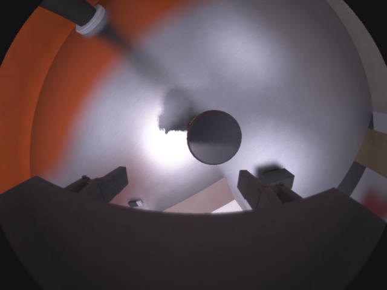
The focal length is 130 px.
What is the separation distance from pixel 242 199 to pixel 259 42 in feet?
1.081

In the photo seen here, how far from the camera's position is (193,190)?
25.0 cm

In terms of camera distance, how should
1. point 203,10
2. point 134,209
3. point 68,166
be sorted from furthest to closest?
point 68,166 > point 203,10 > point 134,209

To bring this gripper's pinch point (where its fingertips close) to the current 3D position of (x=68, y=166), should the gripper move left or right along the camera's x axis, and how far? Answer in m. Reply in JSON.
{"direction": "left", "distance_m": 0.347}

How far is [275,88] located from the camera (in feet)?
0.641

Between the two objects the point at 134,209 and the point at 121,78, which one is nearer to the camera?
the point at 134,209

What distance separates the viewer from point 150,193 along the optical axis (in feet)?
0.835

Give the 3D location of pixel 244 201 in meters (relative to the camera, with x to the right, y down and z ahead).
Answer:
(0.116, 0.128, 0.259)

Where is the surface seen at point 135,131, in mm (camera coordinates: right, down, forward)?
(-107, -26, 219)

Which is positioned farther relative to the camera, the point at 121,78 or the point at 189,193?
the point at 189,193

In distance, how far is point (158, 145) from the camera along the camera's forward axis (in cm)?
22.6

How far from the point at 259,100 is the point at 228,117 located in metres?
0.084

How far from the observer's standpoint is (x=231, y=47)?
178 mm

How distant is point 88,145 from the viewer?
0.228m

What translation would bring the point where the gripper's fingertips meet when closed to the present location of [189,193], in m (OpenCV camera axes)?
(0.002, 0.067, 0.137)

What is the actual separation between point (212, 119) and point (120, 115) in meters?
0.168

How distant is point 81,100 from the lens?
0.201 meters

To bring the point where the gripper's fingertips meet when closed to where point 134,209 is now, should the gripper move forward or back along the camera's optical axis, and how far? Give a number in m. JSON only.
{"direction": "back", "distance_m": 0.084}

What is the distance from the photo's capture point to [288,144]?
0.732ft

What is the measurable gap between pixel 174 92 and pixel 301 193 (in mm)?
412

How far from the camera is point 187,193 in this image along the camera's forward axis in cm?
25.3

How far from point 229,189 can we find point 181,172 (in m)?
0.093

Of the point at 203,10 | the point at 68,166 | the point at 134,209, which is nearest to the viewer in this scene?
the point at 134,209

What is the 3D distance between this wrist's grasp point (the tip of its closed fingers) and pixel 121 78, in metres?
0.213

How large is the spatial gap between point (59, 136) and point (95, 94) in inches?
7.50

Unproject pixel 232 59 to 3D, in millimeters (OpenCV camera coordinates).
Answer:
(68, -149, 185)
